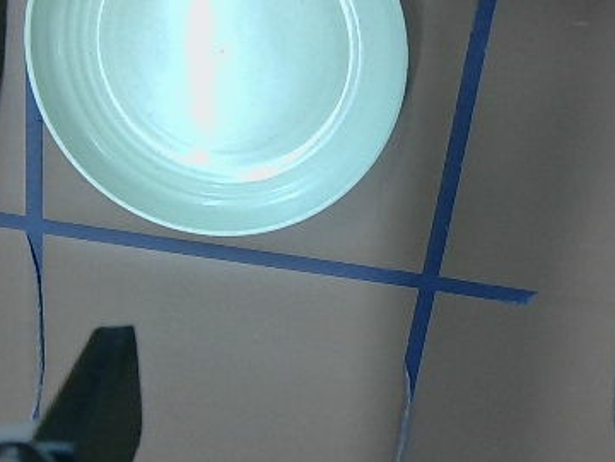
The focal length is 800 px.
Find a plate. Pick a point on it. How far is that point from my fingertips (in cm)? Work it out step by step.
Where the fingertips would meet: at (376, 342), depth ≈ 15.9 cm
Plate: at (216, 47), depth ≈ 42.2 cm
Ahead = object depth - fingertip depth = 42.2 - 15.9 = 26.3 cm
Right of the fingertips ≈ -6.6 cm
Down from the fingertips ≈ -9.2 cm
Distance = √(ahead² + right² + down²) = √(26.3² + (-6.6)² + (-9.2)²) = 28.6 cm
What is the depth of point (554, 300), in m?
0.47
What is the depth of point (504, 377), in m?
0.49
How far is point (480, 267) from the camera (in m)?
0.47
